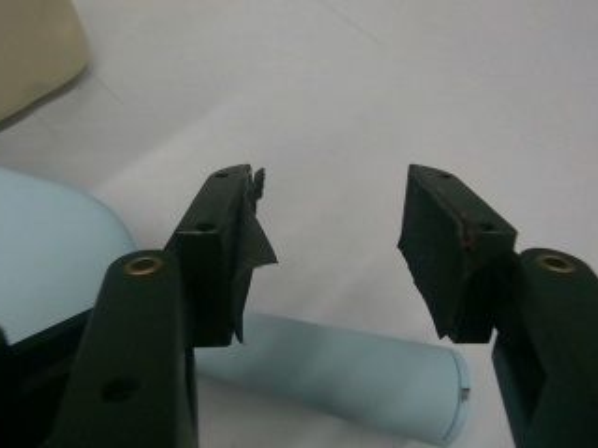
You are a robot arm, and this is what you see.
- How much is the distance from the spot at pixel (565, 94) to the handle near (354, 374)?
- Close to 19 cm.
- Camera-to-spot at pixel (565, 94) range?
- Somewhere near 21 cm.
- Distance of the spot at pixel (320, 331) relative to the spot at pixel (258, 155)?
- It comes to 9 cm.
